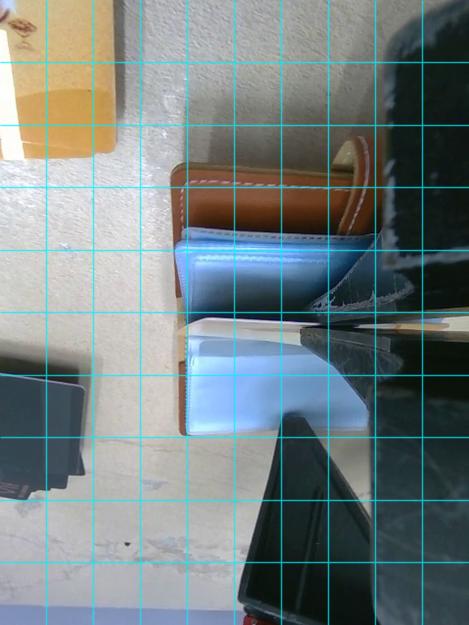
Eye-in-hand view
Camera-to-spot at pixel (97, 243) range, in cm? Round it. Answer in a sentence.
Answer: In this image, the depth of the spot at pixel (97, 243) is roughly 15 centimeters.
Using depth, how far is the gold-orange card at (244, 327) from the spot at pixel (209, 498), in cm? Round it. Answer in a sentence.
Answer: The distance from the gold-orange card at (244, 327) to the spot at pixel (209, 498) is 20 centimeters.
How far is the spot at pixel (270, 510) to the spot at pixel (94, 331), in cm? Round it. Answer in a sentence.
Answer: Measured in 3D, the distance from the spot at pixel (270, 510) to the spot at pixel (94, 331) is 11 centimeters.
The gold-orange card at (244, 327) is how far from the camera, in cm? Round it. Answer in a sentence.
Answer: The distance between the lens and the gold-orange card at (244, 327) is 14 centimeters.
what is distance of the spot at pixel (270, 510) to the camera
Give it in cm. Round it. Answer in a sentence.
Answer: From the lens, the spot at pixel (270, 510) is about 19 centimeters away.
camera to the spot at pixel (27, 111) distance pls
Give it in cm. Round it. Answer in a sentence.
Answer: The spot at pixel (27, 111) is at a depth of 11 centimeters.
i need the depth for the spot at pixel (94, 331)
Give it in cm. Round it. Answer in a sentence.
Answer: From where the picture was taken, the spot at pixel (94, 331) is about 18 centimeters away.
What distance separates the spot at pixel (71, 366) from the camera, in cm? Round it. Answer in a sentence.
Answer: From the viewpoint of this photo, the spot at pixel (71, 366) is 20 centimeters away.
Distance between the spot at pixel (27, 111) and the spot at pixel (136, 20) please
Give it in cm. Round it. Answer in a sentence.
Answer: The vector from the spot at pixel (27, 111) to the spot at pixel (136, 20) has a length of 4 centimeters.
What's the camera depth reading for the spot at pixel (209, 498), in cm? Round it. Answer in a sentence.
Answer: The distance from the camera to the spot at pixel (209, 498) comes out to 30 centimeters.
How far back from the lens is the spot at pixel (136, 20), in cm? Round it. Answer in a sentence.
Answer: The distance between the lens and the spot at pixel (136, 20) is 11 centimeters.
